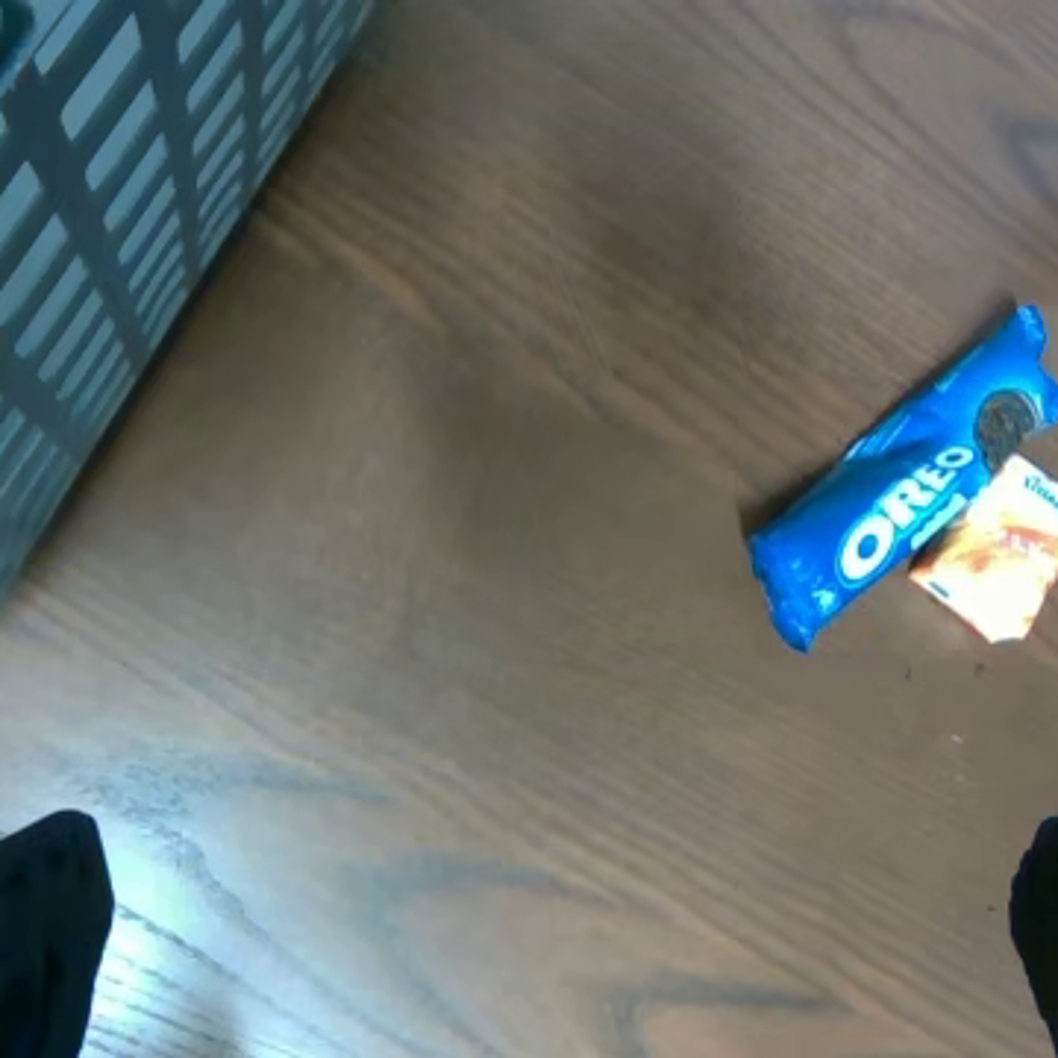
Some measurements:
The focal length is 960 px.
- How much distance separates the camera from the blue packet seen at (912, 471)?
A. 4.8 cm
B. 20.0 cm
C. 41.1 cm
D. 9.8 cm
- C
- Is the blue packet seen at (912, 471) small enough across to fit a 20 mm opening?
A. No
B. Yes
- A
